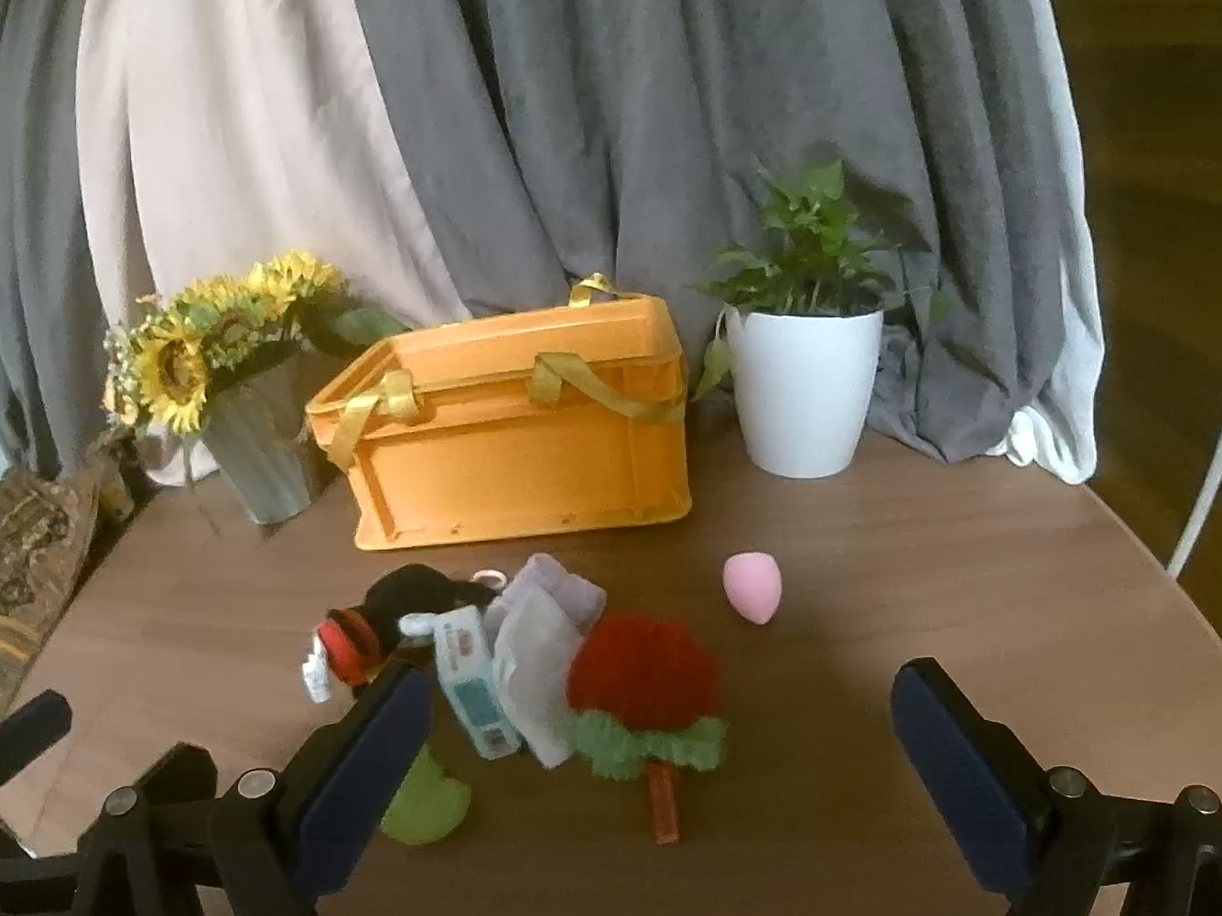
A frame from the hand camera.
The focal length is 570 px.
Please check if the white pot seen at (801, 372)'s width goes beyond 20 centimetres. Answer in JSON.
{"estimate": false}

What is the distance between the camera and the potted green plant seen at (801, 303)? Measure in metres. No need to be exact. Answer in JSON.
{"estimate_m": 0.45}

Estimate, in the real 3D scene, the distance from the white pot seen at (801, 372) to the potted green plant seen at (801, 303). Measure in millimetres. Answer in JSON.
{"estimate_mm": 67}

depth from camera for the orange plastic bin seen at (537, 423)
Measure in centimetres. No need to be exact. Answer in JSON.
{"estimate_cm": 40}

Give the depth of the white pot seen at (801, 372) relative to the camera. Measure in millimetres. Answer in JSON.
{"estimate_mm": 433}

